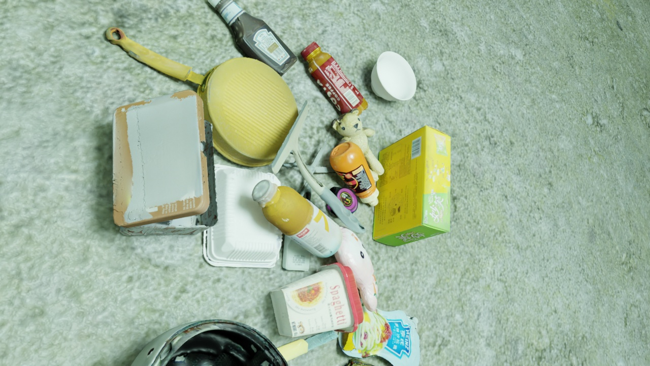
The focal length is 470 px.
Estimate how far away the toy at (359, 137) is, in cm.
96.0
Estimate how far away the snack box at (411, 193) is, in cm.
94.5
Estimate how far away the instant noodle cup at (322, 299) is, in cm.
78.2
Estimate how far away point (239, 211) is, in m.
0.750
